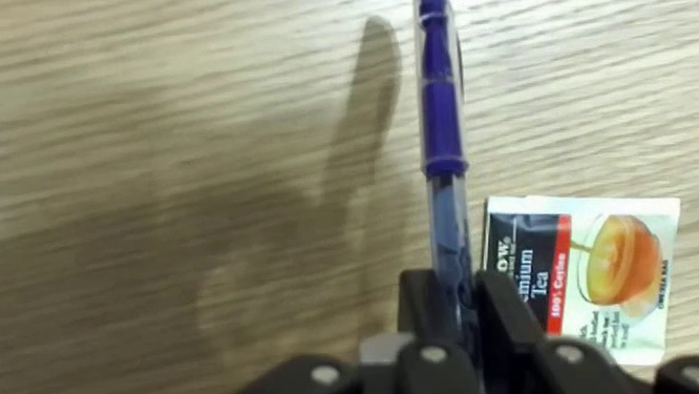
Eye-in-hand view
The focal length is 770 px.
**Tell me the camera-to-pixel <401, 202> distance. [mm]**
243 millimeters.

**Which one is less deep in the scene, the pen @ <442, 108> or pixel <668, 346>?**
The pen @ <442, 108>.

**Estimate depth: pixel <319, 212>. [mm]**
240 millimeters.

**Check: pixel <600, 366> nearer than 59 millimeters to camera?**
No.

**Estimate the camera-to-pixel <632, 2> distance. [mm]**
242 millimeters.

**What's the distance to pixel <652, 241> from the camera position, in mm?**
255 millimeters.

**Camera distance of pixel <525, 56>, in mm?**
241 millimeters.

